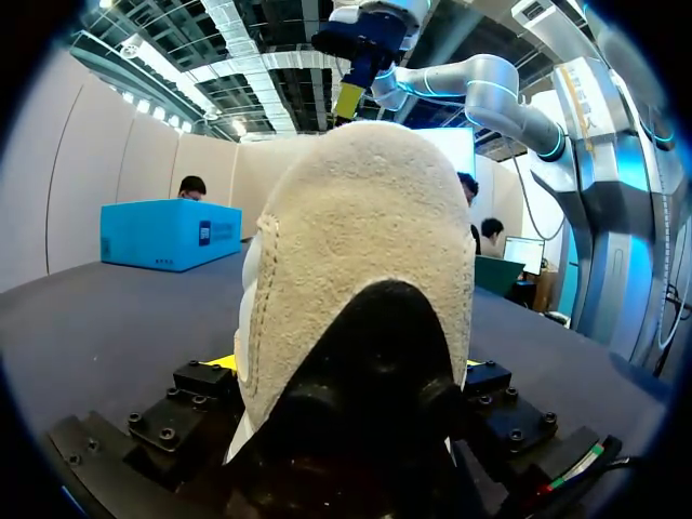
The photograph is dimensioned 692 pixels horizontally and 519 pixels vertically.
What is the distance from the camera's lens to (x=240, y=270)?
0.44 m

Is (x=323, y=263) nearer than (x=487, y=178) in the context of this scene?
Yes

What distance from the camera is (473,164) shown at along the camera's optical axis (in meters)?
1.43

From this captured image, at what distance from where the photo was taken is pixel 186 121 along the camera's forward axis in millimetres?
3914

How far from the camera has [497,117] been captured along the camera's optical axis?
0.32 metres

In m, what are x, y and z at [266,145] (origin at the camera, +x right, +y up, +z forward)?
(-0.931, 1.436, 2.378)

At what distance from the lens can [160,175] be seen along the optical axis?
1.64m

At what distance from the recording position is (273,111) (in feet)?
13.69

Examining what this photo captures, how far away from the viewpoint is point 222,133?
4714 millimetres

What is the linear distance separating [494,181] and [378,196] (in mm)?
2811

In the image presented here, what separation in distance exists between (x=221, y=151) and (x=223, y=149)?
0.04 m

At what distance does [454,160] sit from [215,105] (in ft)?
17.66

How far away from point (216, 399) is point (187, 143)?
2830 mm

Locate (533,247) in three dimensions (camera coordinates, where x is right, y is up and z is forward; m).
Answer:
(1.972, 0.183, 1.768)

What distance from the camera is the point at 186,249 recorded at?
373 millimetres

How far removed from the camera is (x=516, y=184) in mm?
2221

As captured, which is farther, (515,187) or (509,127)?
(515,187)

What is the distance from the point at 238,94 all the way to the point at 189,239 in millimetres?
5334

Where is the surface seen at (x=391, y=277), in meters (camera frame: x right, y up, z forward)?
(0.012, -0.003, 0.055)

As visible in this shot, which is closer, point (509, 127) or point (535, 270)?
point (509, 127)

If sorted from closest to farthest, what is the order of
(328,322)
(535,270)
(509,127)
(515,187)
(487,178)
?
(328,322), (509,127), (535,270), (487,178), (515,187)

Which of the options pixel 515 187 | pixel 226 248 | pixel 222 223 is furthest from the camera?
pixel 515 187

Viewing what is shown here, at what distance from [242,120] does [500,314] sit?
6.40 m
